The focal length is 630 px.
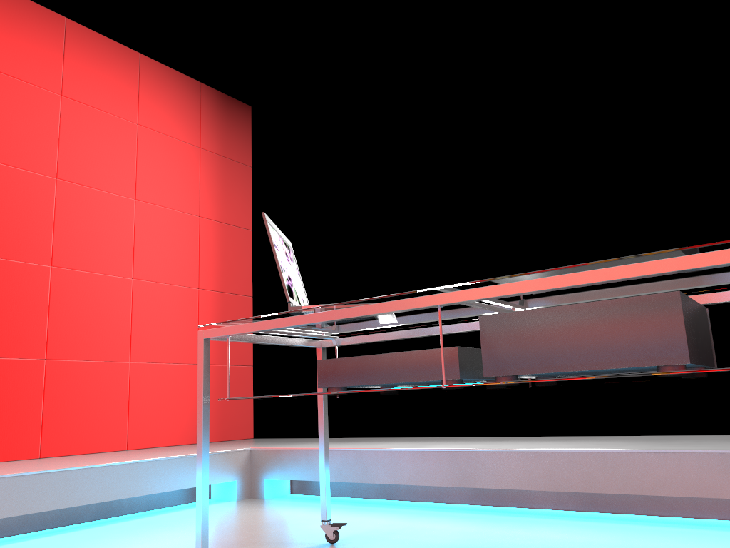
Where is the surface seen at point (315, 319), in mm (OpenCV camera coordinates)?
(-123, 112, 1564)

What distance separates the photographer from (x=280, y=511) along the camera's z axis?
2814 mm

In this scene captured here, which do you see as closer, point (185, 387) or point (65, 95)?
point (65, 95)

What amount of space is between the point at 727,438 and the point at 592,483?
28.3 inches

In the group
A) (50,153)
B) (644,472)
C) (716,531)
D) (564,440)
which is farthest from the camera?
(50,153)

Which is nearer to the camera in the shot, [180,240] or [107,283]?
[107,283]

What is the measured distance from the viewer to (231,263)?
177 inches

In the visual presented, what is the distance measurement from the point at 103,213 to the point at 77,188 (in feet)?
0.66

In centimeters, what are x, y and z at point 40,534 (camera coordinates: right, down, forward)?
(-128, 103, 250)

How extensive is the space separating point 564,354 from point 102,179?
320 centimetres

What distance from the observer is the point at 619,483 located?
2.24 m

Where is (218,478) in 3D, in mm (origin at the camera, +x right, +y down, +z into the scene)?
(-721, 1005, 3111)

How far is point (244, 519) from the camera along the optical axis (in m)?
2.65

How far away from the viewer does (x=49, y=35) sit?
3.61 meters

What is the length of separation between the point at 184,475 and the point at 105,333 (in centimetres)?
110

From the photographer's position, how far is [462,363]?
150cm

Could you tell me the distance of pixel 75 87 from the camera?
3699 mm

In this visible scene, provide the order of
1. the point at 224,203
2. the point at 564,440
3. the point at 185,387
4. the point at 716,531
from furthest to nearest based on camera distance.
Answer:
the point at 224,203, the point at 185,387, the point at 564,440, the point at 716,531

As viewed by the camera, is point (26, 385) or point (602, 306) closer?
point (602, 306)

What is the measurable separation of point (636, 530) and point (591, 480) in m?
0.24

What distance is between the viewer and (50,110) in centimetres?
355

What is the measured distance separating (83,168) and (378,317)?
103 inches

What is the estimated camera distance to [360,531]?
7.47ft
